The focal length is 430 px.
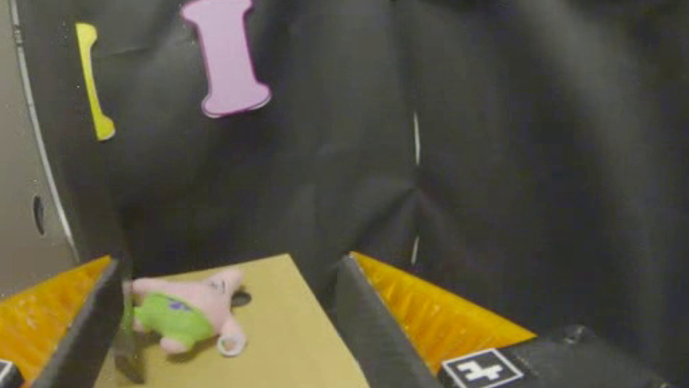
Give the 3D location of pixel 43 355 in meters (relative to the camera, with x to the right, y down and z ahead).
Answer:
(-0.068, 0.053, 0.083)

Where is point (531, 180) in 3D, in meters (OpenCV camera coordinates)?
(0.345, -0.007, 0.742)

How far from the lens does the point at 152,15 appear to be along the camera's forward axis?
29.73 inches

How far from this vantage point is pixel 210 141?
893 mm

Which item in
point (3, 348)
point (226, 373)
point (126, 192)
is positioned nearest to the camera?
point (3, 348)

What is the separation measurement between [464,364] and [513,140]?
0.729m

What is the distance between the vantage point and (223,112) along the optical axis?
0.868m

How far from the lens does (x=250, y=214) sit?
985 mm

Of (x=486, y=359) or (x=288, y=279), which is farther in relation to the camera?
(x=288, y=279)

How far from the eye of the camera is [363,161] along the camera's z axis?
3.301 ft

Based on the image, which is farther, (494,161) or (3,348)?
(494,161)

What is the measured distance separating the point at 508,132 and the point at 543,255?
275 mm

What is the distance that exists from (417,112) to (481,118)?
0.204 metres

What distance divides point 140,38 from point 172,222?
483mm

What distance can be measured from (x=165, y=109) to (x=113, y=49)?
190 mm

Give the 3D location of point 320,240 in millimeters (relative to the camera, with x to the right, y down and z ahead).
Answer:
(-54, 131, 1054)

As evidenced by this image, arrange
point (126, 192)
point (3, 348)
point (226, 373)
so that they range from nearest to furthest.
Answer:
point (3, 348), point (226, 373), point (126, 192)

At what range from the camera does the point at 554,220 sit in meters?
0.716

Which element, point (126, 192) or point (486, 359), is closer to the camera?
point (486, 359)

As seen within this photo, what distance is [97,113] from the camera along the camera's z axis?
797 millimetres

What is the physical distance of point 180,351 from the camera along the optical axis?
2.010 feet

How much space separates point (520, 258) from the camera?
2.658 ft

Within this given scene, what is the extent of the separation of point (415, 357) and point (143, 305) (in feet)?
2.272
